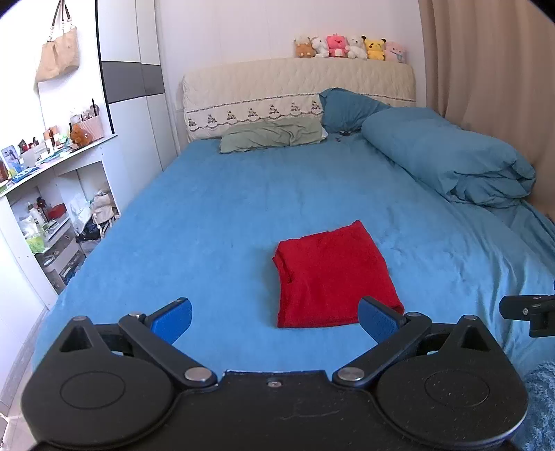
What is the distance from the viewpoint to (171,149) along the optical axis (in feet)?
5.83

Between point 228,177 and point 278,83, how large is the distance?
963 mm

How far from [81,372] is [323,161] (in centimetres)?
117.5

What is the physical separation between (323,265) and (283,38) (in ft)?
5.84

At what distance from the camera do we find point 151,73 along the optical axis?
136.9cm

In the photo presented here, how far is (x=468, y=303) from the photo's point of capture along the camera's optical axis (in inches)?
15.05

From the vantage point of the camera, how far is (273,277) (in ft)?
1.73

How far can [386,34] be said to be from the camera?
4.474 feet

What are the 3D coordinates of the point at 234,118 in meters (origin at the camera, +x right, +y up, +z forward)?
(-0.288, 0.870, 1.659)

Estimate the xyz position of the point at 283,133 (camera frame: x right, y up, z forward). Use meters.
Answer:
(0.046, 0.619, 1.393)

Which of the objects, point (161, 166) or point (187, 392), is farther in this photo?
point (161, 166)

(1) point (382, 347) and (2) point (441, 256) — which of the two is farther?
(2) point (441, 256)

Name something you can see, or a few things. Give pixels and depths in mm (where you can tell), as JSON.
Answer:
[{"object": "blue pillow", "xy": [347, 108], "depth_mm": 1480}, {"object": "small red garment", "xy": [333, 278], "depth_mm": 496}, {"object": "rolled blue duvet", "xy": [451, 156], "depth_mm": 667}, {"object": "green pillow", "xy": [271, 137], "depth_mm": 1399}, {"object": "beige curtain", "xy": [493, 69]}, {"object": "blue bed sheet", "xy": [215, 215], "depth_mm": 790}]

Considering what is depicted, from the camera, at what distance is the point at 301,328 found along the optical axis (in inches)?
16.22

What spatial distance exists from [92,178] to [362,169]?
1344 mm

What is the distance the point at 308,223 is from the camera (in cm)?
69.1

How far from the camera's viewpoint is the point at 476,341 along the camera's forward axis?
0.07m
